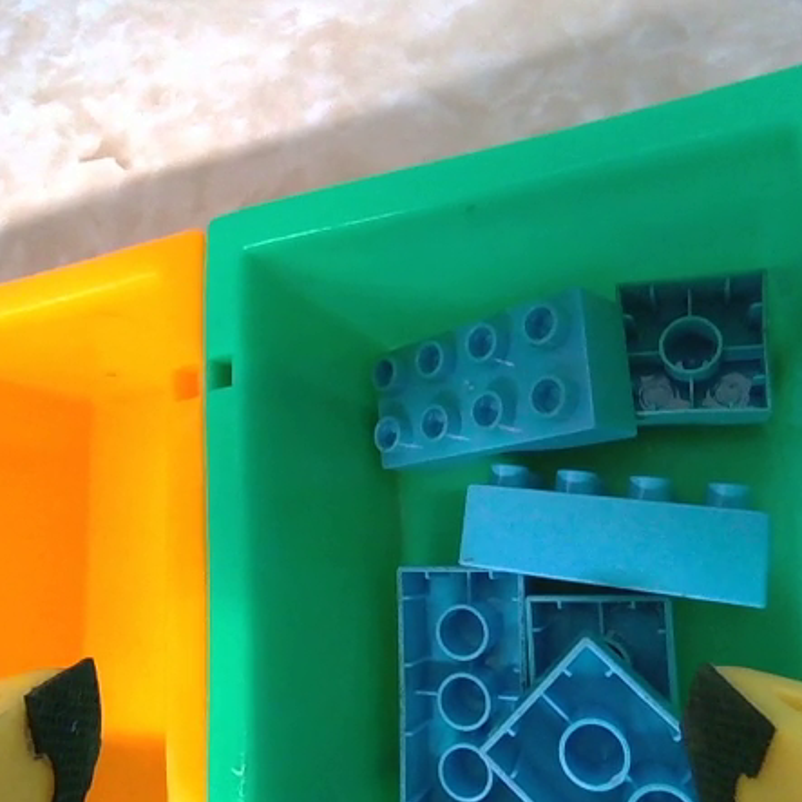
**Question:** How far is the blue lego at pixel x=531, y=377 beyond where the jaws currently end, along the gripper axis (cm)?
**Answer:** roughly 8.3 cm

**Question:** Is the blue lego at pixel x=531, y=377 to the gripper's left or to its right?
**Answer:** right

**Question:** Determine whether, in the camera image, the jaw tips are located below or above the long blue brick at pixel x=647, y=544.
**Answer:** below

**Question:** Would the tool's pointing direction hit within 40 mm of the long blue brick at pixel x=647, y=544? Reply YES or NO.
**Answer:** NO

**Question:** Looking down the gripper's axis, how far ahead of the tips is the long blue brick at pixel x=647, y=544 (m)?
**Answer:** roughly 0.056 m

